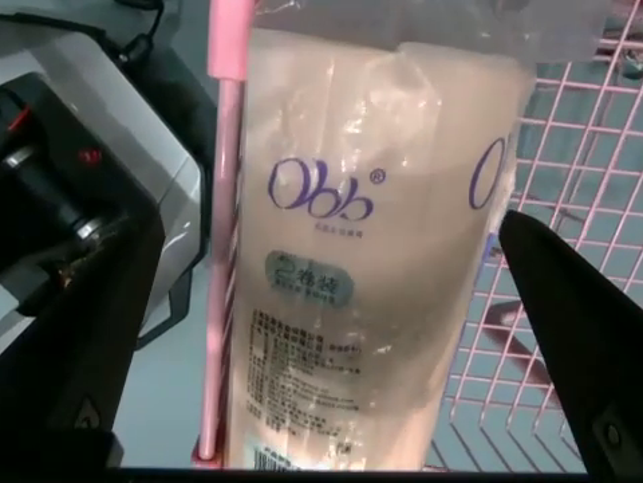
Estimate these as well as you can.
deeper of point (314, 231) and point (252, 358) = point (252, 358)
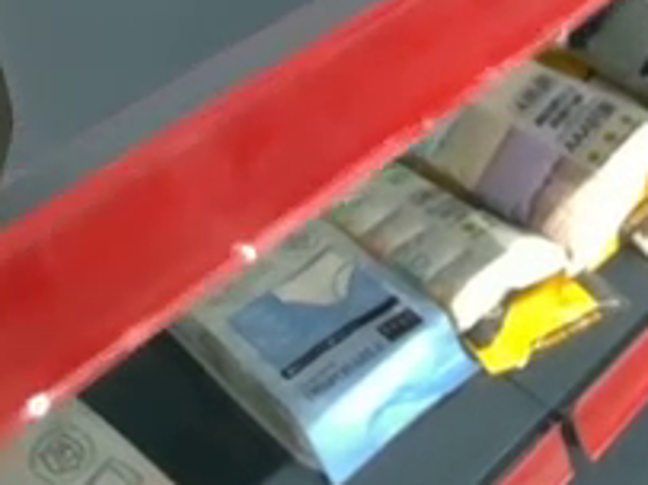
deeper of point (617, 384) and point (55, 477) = point (617, 384)
